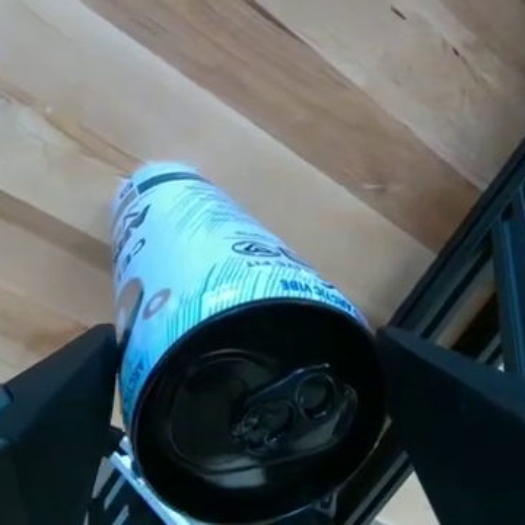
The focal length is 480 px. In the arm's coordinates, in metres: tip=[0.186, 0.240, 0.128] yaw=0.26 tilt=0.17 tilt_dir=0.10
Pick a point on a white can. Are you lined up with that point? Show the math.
White can: pixel (226, 343)
Spot straight below the gripper: (259, 344)
Offset right in the picture ≈ -0.010 m
Offset up in the picture ≈ 0.009 m
Picture right, in the arm's axes = (cos(yaw), sin(yaw)) = (cos(0.26), sin(0.26)) = (0.966, 0.257)
Picture up, in the arm's axes = (-sin(yaw), cos(yaw)) = (-0.257, 0.966)
Move = offset right × picture right + offset up × picture up = -0.010 × (0.966, 0.257) + 0.009 × (-0.257, 0.966) = (-0.012, 0.006) m
Target = tip + move = (0.186, 0.240) + (-0.012, 0.006) = (0.174, 0.246) m
Length of the move = √((-0.012)² + 0.006²) = 0.013 m
Lined up (within 0.02 m)? 0.013 < 0.02, so yes
